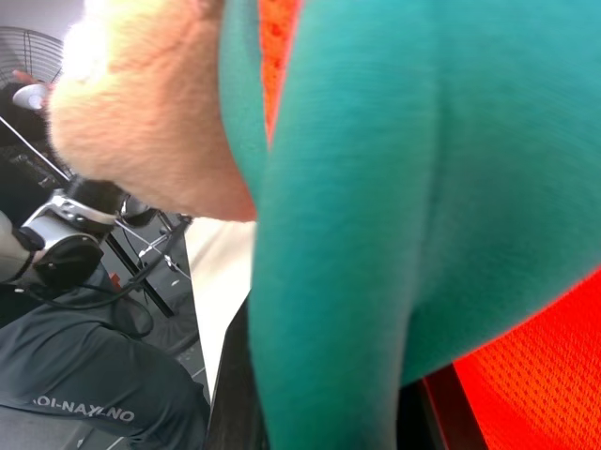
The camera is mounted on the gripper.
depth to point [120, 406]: 70.8 cm
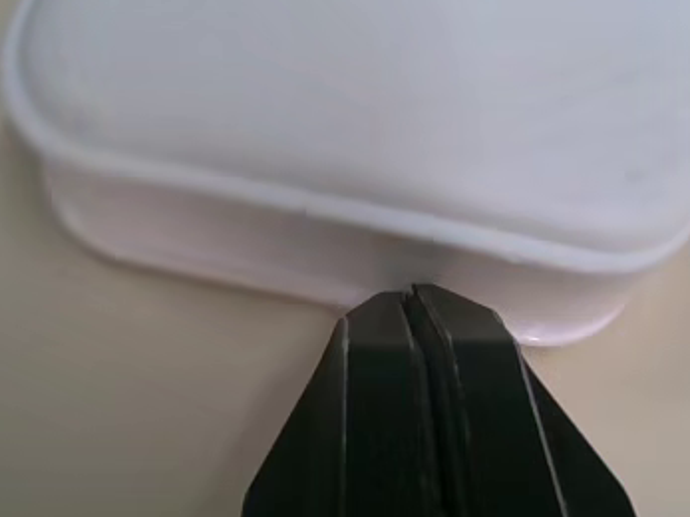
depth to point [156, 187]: 8.9 cm
